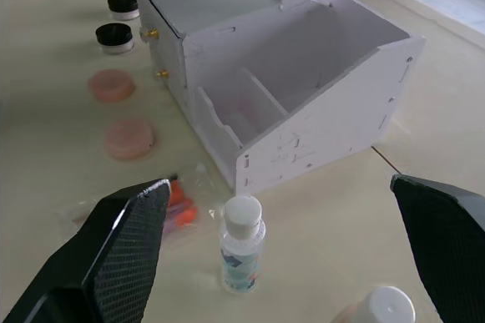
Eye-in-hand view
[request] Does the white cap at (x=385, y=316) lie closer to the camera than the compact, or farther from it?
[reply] Closer
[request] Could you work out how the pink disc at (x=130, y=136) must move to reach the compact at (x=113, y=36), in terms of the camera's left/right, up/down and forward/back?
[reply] Left: 6.8 cm, up: 15.8 cm, forward: 11.6 cm
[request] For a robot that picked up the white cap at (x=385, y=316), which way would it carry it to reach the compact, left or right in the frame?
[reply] Left
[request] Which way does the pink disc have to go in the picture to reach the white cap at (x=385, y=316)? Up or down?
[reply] Down
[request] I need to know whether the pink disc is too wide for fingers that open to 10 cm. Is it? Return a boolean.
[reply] False
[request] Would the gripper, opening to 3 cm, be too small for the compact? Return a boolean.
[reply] True
